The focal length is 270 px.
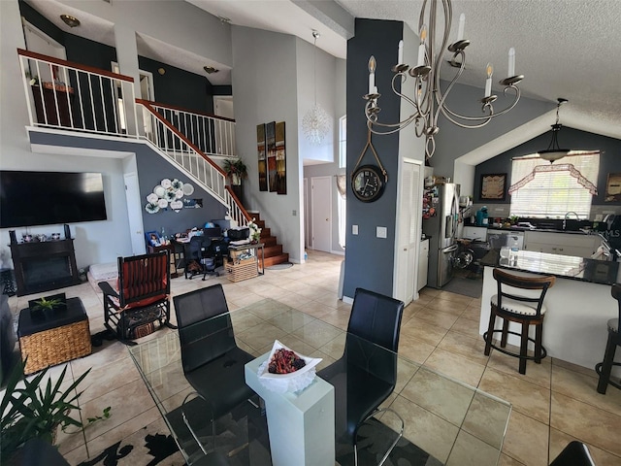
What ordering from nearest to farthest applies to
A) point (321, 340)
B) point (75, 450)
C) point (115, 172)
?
point (75, 450)
point (321, 340)
point (115, 172)

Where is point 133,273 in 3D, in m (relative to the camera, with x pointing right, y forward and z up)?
(-1.90, 2.92, -0.43)

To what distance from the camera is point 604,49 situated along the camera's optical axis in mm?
1972

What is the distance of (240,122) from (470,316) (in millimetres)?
6625

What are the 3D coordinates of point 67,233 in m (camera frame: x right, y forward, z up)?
(-4.43, 4.96, -0.01)

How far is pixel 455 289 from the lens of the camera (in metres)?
4.44

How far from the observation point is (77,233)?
5270 mm

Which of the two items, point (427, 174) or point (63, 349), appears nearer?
point (63, 349)

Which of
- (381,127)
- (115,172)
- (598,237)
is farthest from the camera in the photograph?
(115,172)

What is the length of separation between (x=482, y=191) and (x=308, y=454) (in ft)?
21.4

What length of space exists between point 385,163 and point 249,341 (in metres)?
2.59

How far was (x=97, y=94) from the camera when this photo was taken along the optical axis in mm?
6152

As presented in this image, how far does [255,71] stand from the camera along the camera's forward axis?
6.57 meters

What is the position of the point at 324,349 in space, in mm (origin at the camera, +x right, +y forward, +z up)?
(127, 2457, -1046)

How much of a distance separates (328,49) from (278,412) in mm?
6838

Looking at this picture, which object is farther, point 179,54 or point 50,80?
point 179,54

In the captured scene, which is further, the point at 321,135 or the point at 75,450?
the point at 321,135

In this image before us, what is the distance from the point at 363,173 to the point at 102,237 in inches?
213

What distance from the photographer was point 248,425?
1.53 meters

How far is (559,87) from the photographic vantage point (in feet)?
9.94

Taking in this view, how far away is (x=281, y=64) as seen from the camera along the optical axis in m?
5.97

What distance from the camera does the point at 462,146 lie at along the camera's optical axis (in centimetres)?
490

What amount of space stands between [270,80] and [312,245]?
171 inches
